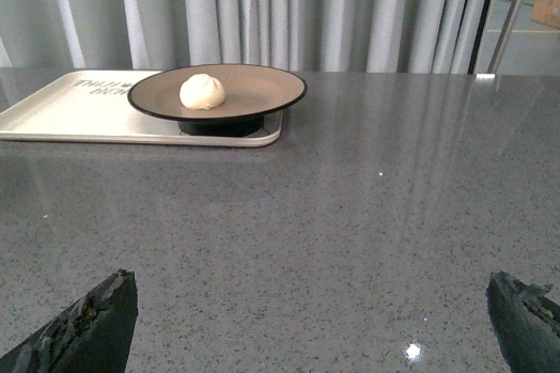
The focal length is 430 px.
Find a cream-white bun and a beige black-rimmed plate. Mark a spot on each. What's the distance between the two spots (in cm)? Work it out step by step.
Cream-white bun: at (203, 91), depth ≈ 53.2 cm
Beige black-rimmed plate: at (262, 90), depth ≈ 59.8 cm
Gap across the image ≈ 7.5 cm
Depth gap = 59.8 − 53.2 = 6.6 cm
Distance = √(gap across the image² + depth gap²) = √(7.5² + 6.6²) = 10.0 cm
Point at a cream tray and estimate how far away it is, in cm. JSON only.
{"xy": [64, 113], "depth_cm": 60.1}
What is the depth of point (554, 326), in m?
0.079
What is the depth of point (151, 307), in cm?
29.3
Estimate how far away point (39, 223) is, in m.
0.380
